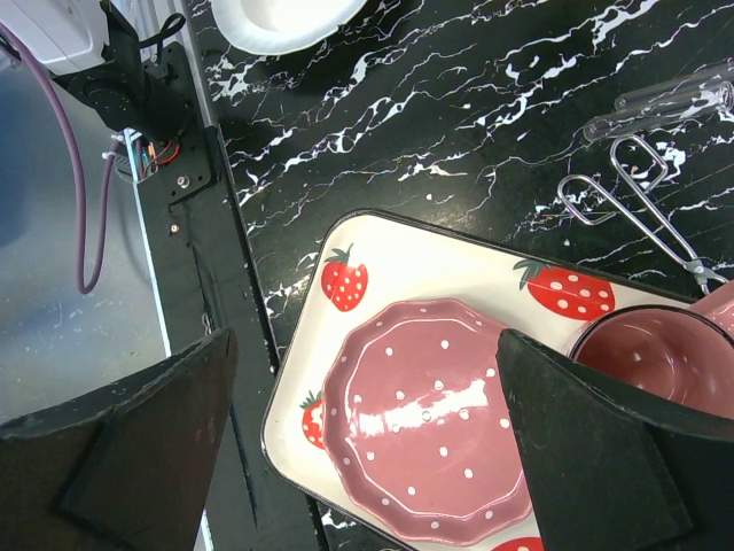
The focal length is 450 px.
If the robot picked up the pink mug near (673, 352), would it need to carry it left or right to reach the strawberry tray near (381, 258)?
left
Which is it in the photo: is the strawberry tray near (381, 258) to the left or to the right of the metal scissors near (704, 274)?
left
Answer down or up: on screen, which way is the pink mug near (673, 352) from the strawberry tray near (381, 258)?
down
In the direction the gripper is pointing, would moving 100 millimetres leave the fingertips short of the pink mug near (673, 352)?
no
